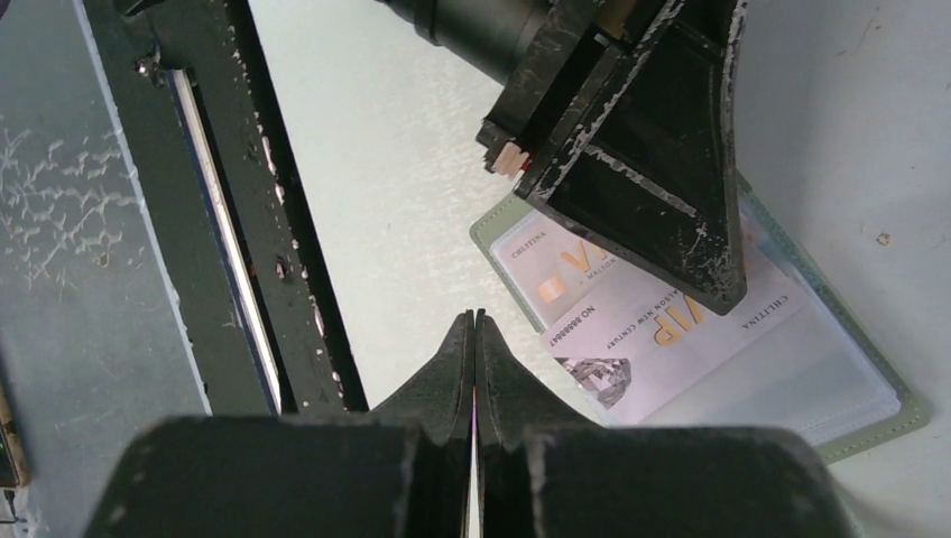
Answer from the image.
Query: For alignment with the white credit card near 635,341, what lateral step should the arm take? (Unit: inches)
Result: 2.6 in to the right
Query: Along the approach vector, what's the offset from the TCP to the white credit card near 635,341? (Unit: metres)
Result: 0.019 m
